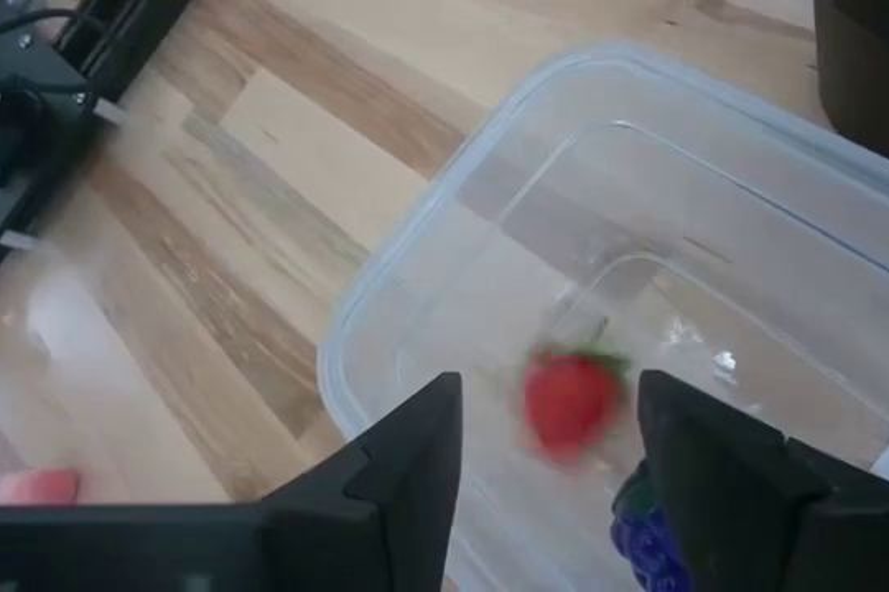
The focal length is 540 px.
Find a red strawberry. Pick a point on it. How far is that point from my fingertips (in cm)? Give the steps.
Where the fingertips would meet: pixel (552, 389), depth: about 10.9 cm
Red strawberry: pixel (567, 418), depth: about 19.5 cm
Forward = object depth - fingertip depth = 19.5 - 10.9 = 8.6 cm
Right of the fingertips: about 1.4 cm
Down from the fingertips: about 2.5 cm
Straight-line distance = sqrt(forward^2 + right^2 + down^2) = sqrt(8.6^2 + 1.4^2 + 2.5^2) = 9.1 cm
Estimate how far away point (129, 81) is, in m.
0.363
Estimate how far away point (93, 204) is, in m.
0.346
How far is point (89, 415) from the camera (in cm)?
29.7
